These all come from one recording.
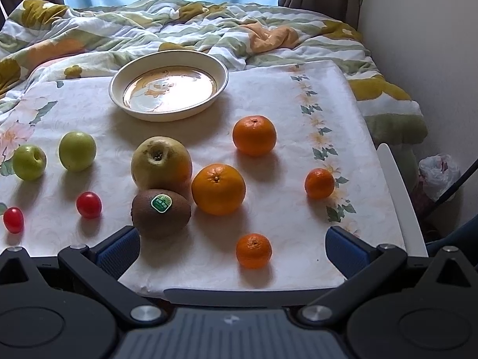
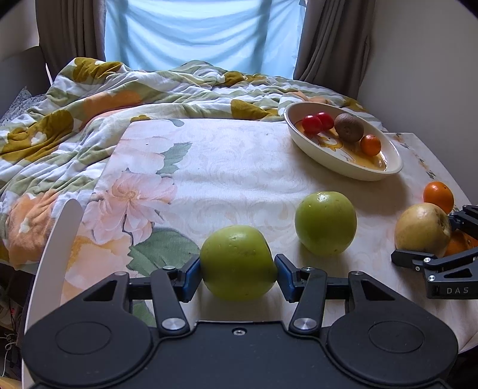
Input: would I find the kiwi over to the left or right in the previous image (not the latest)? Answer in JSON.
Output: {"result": "left"}
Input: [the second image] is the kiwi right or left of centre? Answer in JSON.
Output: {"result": "right"}
